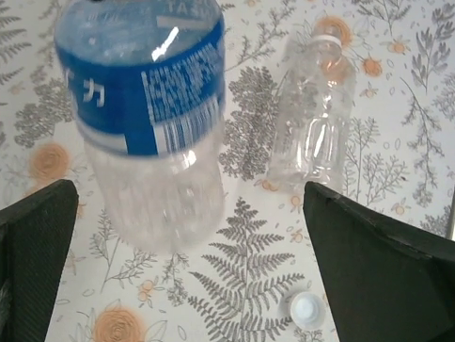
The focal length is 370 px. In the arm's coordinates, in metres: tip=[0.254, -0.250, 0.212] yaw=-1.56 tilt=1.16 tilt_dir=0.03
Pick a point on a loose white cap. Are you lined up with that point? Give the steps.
Loose white cap: at (306, 309)
Where the gripper would land if it went straight down: (203, 223)
Error right in the image ≈ 0.090 m
Error up in the image ≈ -0.073 m
Image right, in the arm's axes = (cos(yaw), sin(yaw)) = (cos(-1.56), sin(-1.56)) = (0.011, -1.000)
Image up, in the arm's axes = (-sin(yaw), cos(yaw)) = (1.000, 0.011)
Move = error right × image right + error up × image up = 0.090 × (0.011, -1.000) + (-0.073) × (1.000, 0.011) = (-0.072, -0.091) m
Target = tip + move = (0.254, -0.250) + (-0.072, -0.091) = (0.182, -0.341) m
Length of the move = √((-0.072)² + (-0.091)²) = 0.116 m
Lined up (within 0.02 m)? 0.116 ≥ 0.02, so no
